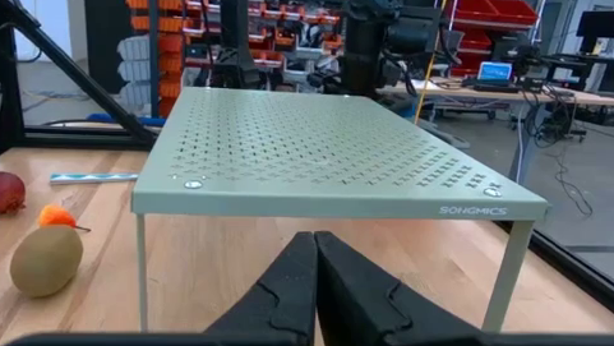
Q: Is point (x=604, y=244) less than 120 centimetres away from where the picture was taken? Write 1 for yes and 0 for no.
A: 0
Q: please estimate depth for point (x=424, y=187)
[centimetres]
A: I'd say 24.7 centimetres.
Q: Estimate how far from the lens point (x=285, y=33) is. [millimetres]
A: Looks like 2305 millimetres.
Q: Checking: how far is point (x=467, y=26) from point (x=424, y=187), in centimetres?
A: Just about 531.4 centimetres.
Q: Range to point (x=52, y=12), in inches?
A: About 170.3 inches from the camera.
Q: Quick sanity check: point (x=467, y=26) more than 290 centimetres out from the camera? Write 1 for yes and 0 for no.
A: 1
